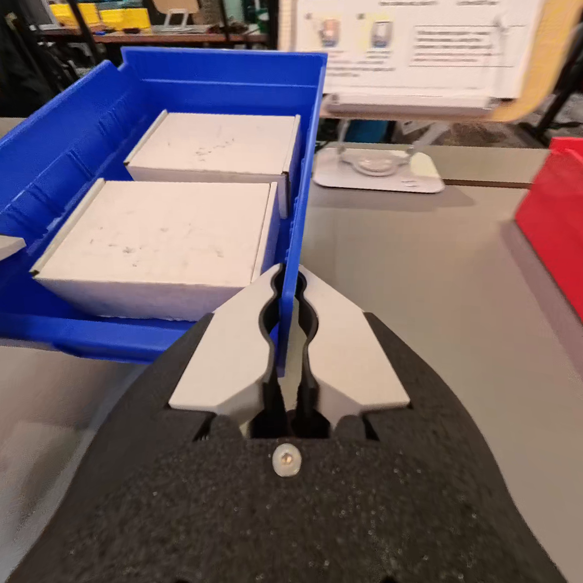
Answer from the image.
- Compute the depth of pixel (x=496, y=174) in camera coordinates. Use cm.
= 45.6
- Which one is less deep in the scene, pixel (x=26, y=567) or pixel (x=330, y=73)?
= pixel (x=26, y=567)
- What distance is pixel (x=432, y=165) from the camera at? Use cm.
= 47.6
